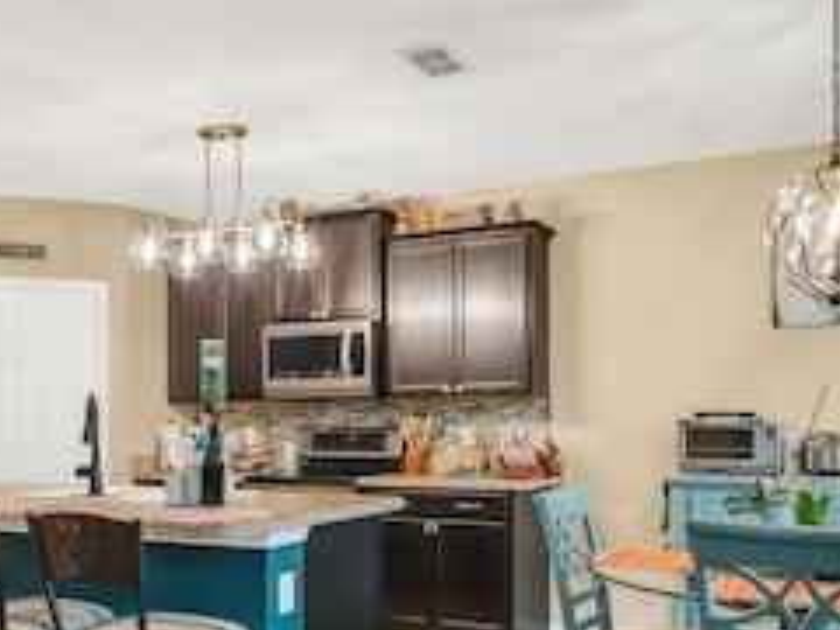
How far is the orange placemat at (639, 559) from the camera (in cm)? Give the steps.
Opposite edges: (600, 555), (691, 563)
True size: about 30.0 cm
Size in pixels = sqrt((691 - 600)^2 + (563 - 555)^2) = 91 px
Focal length: about 930 px
Depth = focal length * true size / size in pixels = 930 * 30.0 / 91 = 306.6 cm
